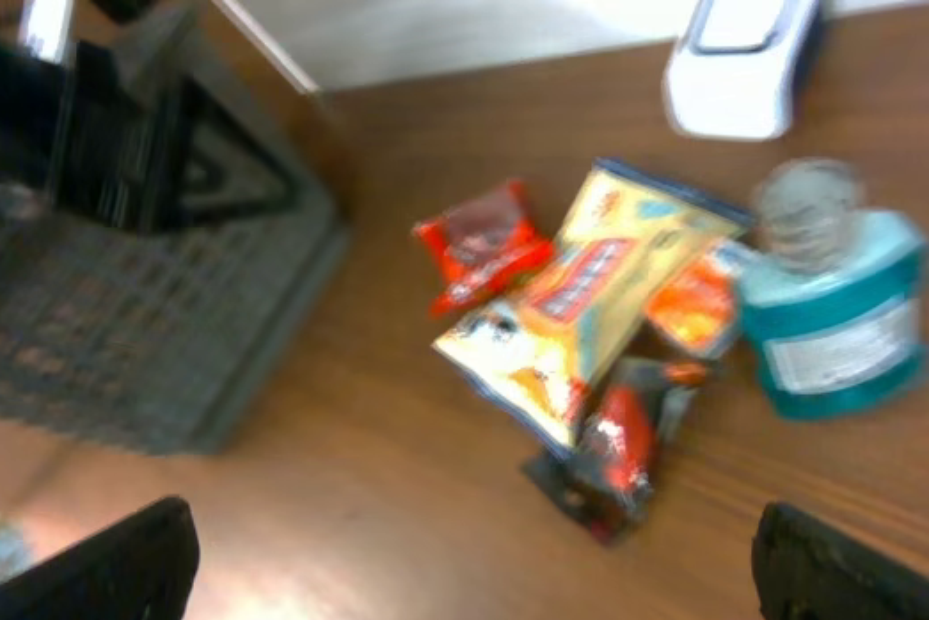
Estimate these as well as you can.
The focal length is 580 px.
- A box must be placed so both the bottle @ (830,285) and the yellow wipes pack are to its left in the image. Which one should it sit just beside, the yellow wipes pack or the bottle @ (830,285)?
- The bottle
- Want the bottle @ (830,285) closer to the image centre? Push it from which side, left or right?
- Right
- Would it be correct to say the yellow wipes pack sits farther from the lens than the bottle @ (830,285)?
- Yes
